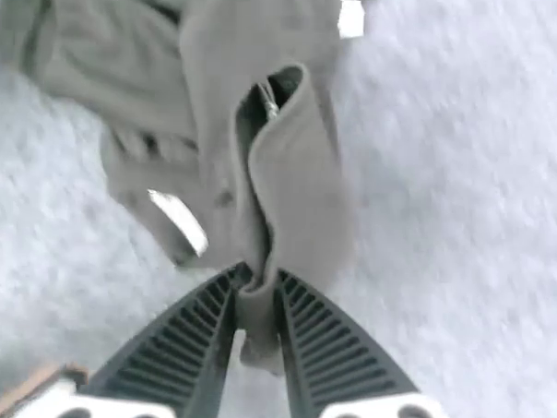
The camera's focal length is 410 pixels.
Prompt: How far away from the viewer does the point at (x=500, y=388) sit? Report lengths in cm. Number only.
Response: 32

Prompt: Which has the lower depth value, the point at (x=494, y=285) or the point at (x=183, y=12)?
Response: point at (x=183, y=12)

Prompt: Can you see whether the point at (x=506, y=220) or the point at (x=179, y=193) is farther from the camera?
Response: point at (x=506, y=220)

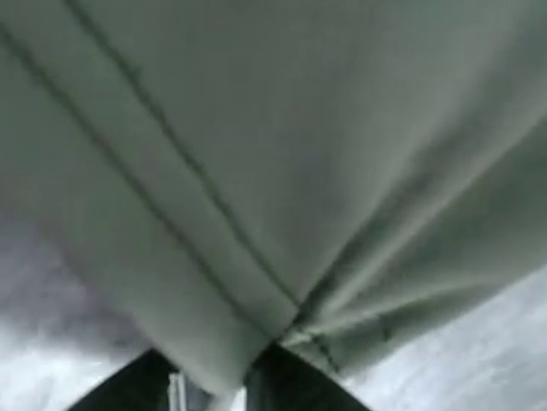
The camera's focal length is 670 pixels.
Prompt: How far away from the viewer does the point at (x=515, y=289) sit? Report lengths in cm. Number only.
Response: 15

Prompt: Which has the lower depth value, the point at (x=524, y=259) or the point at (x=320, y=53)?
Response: point at (x=320, y=53)

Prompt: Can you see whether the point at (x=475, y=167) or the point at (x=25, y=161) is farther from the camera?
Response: point at (x=475, y=167)

